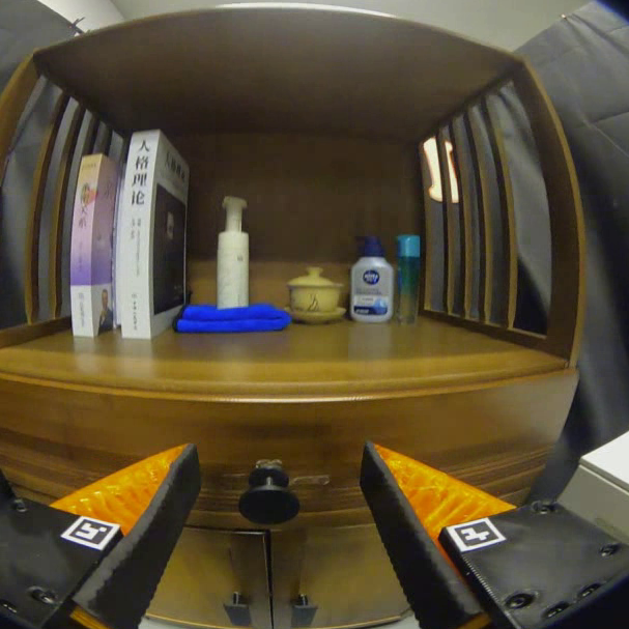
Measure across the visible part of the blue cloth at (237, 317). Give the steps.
Actual span ≈ 13.1 cm
Edge pixels: (178, 319), (289, 317)
Apparent span = √((289 - 178)² + (319 - 317)²) = 111 px
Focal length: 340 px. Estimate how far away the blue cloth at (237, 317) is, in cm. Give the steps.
Distance from the camera = focal length · actual span / apparent span = 340 · 13.1 / 111 = 40.1 cm
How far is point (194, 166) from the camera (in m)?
0.511
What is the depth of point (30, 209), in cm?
27.6
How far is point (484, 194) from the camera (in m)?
0.343
